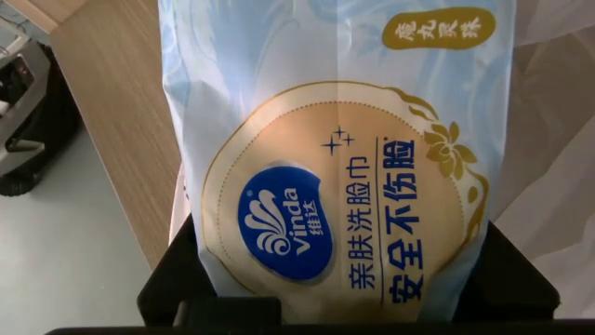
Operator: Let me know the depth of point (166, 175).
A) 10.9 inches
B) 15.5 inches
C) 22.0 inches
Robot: A)
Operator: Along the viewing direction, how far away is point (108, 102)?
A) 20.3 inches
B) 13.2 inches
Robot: B)
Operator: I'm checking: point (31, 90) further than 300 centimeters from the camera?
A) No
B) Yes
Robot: A)
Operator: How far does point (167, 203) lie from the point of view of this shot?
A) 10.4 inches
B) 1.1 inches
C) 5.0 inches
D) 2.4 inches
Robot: A)
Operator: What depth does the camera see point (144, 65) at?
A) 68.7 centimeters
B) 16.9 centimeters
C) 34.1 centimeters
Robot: C)
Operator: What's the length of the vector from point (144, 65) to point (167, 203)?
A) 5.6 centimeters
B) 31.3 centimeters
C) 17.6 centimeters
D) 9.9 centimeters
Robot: C)
